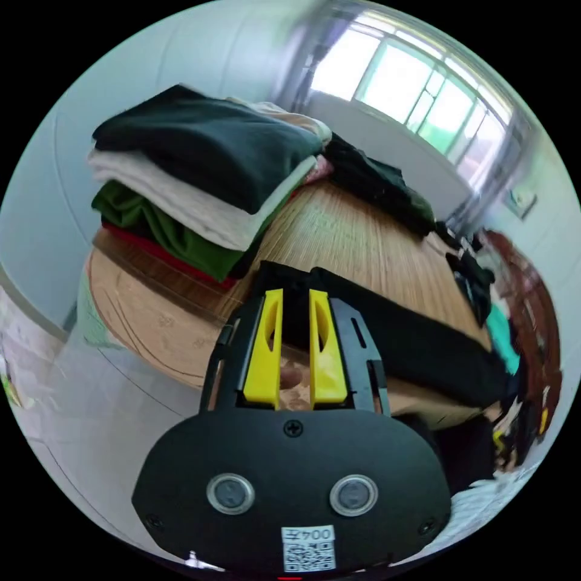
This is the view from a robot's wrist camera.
Which sits in front relative to the camera, point (x=265, y=206) or point (x=385, y=294)? point (x=265, y=206)
Which sits in front relative to the camera, point (x=356, y=293) or point (x=215, y=436)? point (x=215, y=436)
Which sits in front relative to the camera, point (x=382, y=166) or point (x=288, y=281)? point (x=288, y=281)
